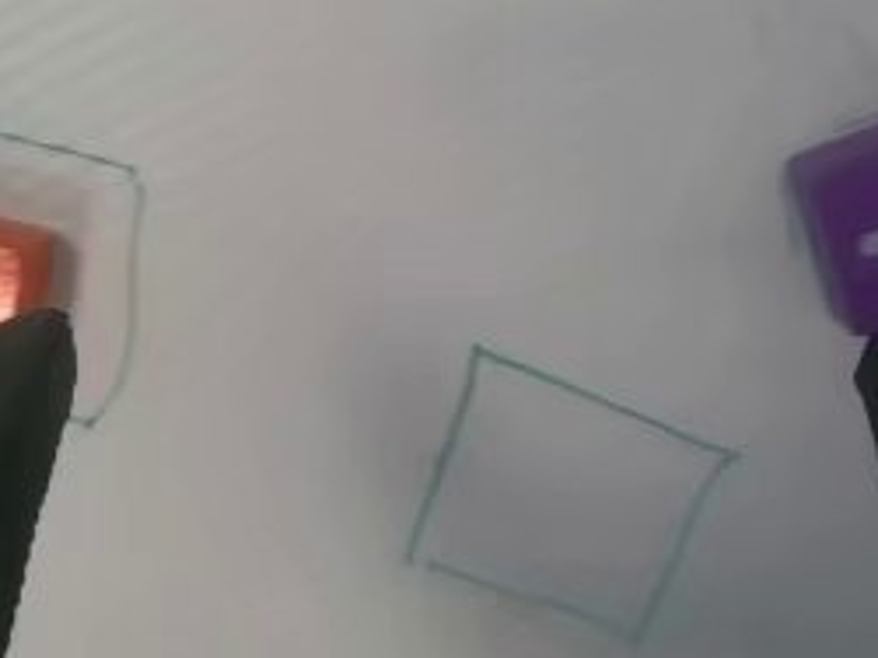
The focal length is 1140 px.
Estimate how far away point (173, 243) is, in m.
0.205
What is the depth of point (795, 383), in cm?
20.6
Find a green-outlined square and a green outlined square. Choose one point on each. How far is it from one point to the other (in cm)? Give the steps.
Green-outlined square: pixel (620, 621), depth ≈ 22.5 cm
Green outlined square: pixel (652, 526), depth ≈ 21.8 cm
Gap across the image ≈ 2.0 cm
Depth gap = 22.5 − 21.8 = 0.7 cm
Straight-line distance = √(gap across the image² + depth gap²) = √(2.0² + 0.7²) = 2.1 cm
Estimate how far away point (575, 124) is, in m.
0.193
